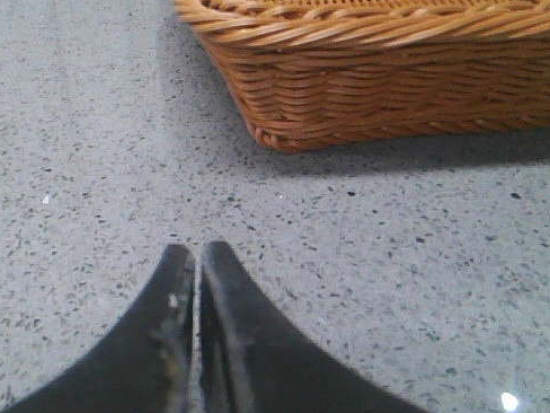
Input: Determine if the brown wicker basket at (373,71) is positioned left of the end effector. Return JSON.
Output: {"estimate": false}
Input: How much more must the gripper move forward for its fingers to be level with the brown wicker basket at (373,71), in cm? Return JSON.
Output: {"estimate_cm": 8.6}
